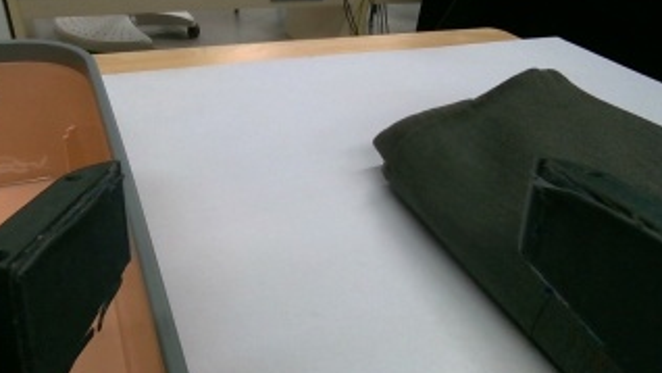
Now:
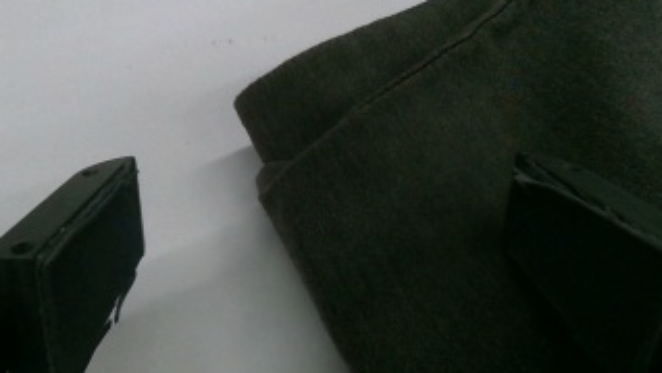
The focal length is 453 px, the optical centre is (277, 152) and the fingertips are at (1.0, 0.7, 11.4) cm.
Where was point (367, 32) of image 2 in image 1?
[427, 112]
